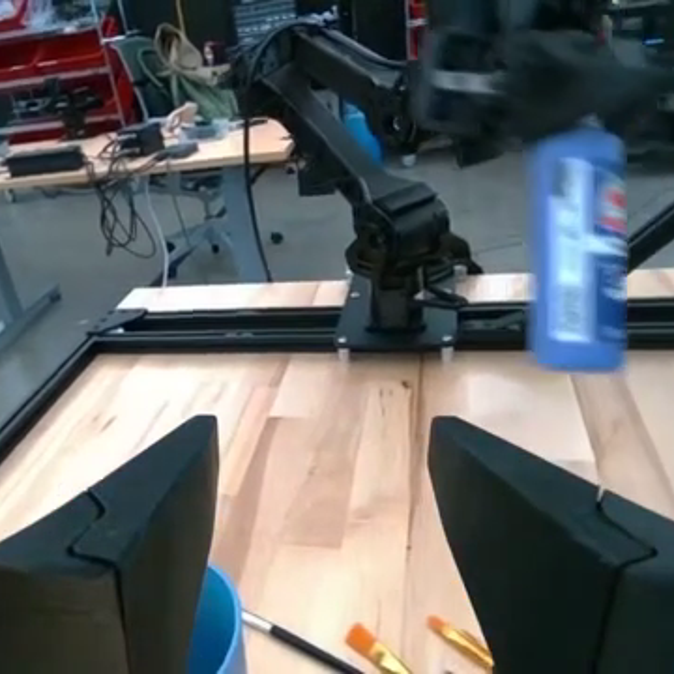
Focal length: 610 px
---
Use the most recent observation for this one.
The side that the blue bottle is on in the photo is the right.
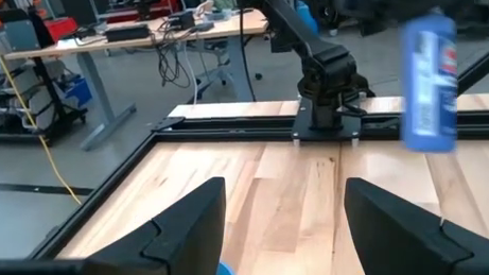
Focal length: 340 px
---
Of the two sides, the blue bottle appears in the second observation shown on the right.
